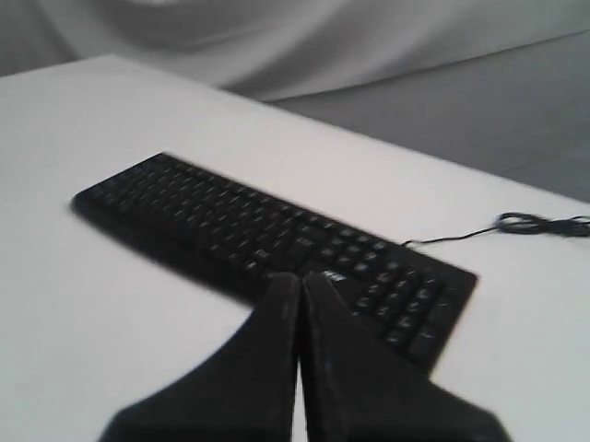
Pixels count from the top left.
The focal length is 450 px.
Robot, how far are your fingertips from the keyboard seen at column 219, row 230? Use inches. Round it. Tell me briefly. The fingertips are 14 inches from the keyboard seen at column 219, row 230.
